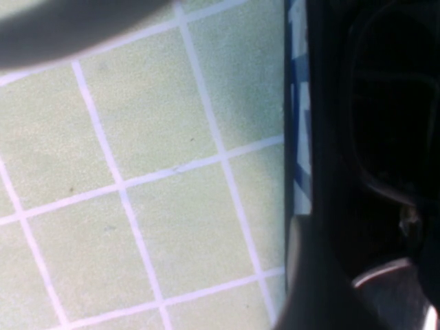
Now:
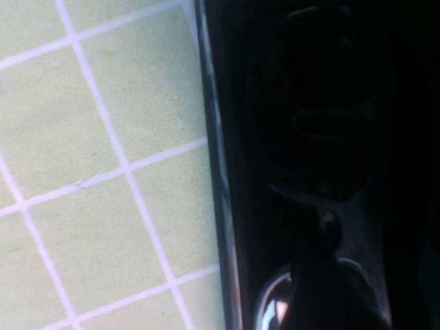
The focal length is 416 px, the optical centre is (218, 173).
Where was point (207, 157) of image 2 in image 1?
[307, 149]
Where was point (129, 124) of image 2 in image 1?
[229, 111]
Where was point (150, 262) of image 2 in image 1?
[239, 252]
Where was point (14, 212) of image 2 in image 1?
[112, 191]
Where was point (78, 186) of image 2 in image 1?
[175, 171]
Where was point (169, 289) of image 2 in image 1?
[256, 282]
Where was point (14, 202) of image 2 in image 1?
[113, 182]
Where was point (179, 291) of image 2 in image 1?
[265, 284]
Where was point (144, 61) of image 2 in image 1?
[250, 46]
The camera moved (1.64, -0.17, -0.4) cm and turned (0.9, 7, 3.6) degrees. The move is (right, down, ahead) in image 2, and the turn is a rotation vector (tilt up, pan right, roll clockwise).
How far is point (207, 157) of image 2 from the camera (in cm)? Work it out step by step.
Match in image 1: (307, 149)
Lens distortion: small
Corrected for the turn = (307, 149) rotated by (-0.9, -7, -3.6) degrees = (253, 152)
Shift in x = 253 - 207 = 46 px
Pixels from centre = 253 - 218 = 35 px
Depth = (focal length * move right - pixels from centre * move ahead) / shift = (416 * 1.64 - 35 * (-0.4)) / 46 = (682.24 - (-14)) / 46 = 696.24 / 46 = 15.1 cm
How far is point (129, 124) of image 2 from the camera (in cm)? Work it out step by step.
Match in image 1: (229, 111)
Lens distortion: small
Corrected for the turn = (229, 111) rotated by (-0.9, -7, -3.6) degrees = (174, 118)
Shift in x = 174 - 129 = 45 px
Pixels from centre = 174 - 218 = -44 px
Depth = (focal length * move right - pixels from centre * move ahead) / shift = (416 * 1.64 - (-44) * (-0.4)) / 45 = (682.24 - 17.6) / 45 = 664.64 / 45 = 14.8 cm
